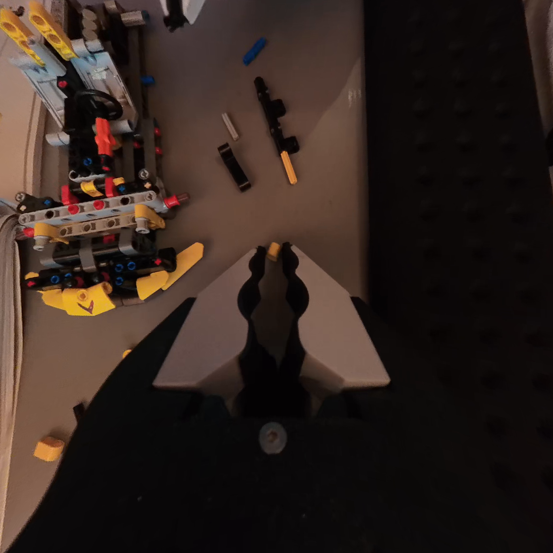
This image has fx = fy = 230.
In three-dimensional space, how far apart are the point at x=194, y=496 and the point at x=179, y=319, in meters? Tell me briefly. The point at x=194, y=496 and the point at x=179, y=319 sit about 0.054 meters from each other.
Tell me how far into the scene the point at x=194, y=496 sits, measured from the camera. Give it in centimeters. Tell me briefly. In camera coordinates, the point at x=194, y=496 has a depth of 4.2 centimeters.
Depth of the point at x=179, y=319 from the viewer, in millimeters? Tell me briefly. In this image, the depth of the point at x=179, y=319 is roughly 85 millimeters.
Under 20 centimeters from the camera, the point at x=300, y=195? yes
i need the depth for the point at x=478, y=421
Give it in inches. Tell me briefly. From the viewpoint of this photo, the point at x=478, y=421 is 4.5 inches away.
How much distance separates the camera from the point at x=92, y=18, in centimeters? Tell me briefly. The range from the camera to the point at x=92, y=18 is 15.2 centimeters.
